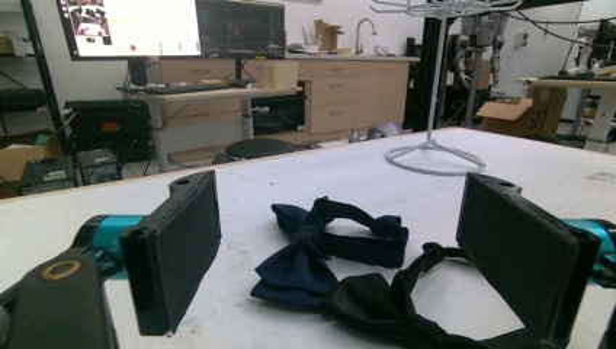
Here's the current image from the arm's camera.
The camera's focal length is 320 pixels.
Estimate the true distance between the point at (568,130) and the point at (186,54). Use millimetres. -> around 3776 mm
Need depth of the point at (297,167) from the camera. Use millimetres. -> around 423 mm
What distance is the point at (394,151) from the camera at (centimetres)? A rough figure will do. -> around 50 cm
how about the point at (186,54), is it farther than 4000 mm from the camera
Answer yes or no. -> no
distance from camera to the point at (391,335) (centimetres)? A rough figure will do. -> around 15 cm
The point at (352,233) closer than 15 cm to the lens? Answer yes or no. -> no
